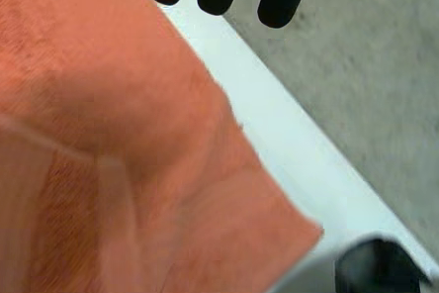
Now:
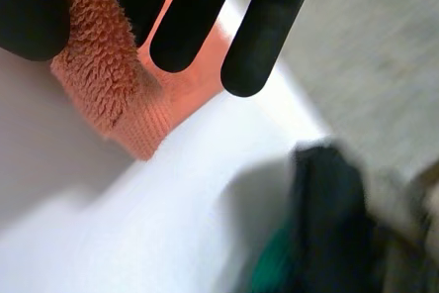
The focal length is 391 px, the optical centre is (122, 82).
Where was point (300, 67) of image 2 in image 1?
[342, 137]
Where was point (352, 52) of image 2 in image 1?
[401, 116]
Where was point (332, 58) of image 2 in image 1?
[379, 123]
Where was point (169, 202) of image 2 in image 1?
out of view
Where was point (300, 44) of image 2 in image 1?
[341, 109]
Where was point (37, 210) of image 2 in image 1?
out of view
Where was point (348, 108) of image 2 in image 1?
[406, 176]
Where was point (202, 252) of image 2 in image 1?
out of view
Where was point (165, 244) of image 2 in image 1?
out of view
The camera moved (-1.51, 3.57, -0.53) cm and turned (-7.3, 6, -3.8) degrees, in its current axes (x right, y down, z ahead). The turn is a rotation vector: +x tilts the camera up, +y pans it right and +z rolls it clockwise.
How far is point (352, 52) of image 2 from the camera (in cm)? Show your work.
In image 1: (401, 116)
Lens distortion: too large to triangulate
Depth ≈ 46.6 cm
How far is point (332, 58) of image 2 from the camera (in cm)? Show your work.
In image 1: (379, 123)
Lens distortion: too large to triangulate
Depth ≈ 47.8 cm
